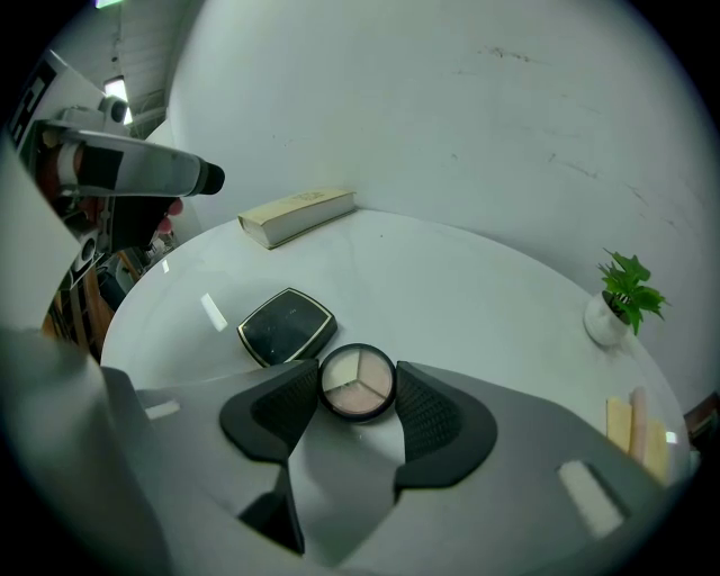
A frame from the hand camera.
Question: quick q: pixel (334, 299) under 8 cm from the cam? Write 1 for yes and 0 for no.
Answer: 0

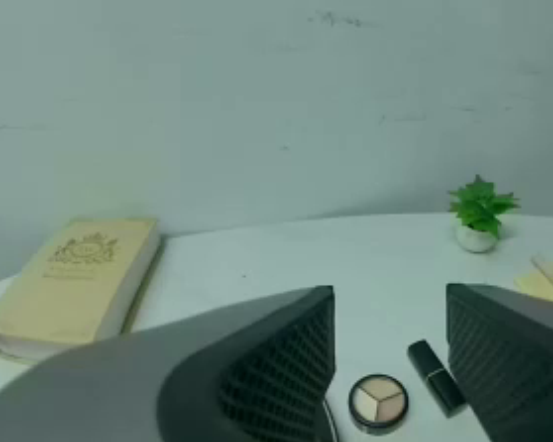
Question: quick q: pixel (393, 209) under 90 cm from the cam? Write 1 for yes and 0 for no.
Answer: 1

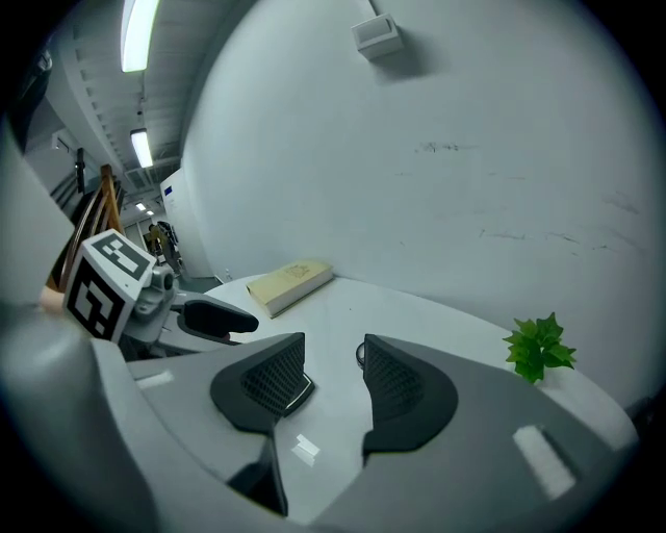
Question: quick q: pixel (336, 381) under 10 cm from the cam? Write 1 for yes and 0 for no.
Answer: 0

